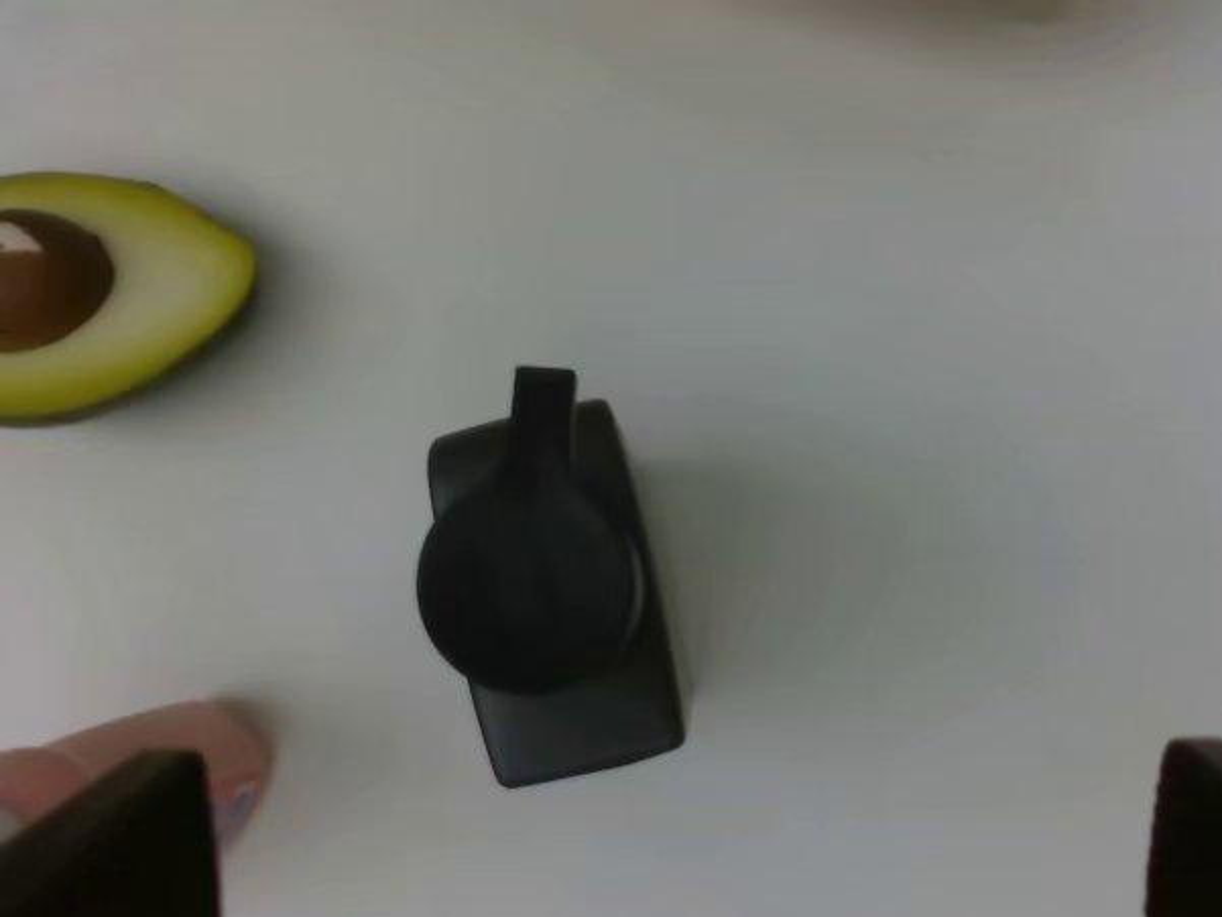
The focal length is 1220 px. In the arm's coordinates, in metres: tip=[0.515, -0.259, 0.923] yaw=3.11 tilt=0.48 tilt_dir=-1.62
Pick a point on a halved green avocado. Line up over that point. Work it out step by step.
Halved green avocado: at (123, 306)
Going straight down, the gripper lands at: (672, 727)
Gap right in the image ≈ -0.124 m
Gap up in the image ≈ 0.090 m
Image right, in the arm's axes = (cos(yaw), sin(yaw)) = (cos(3.11), sin(3.11)) = (-1.000, 0.032)
Image up, in the arm's axes = (-sin(yaw), cos(yaw)) = (-0.032, -1.000)
Move = gap right × image right + gap up × image up = -0.124 × (-1.000, 0.032) + 0.090 × (-0.032, -1.000) = (0.121, -0.094) m
New position = tip + move = (0.515, -0.259) + (0.121, -0.094) = (0.636, -0.353) m
Length of the move = √(0.121² + (-0.094)²) = 0.153 m
Lined up already (within 0.02 m)? 0.153 ≥ 0.02, so no
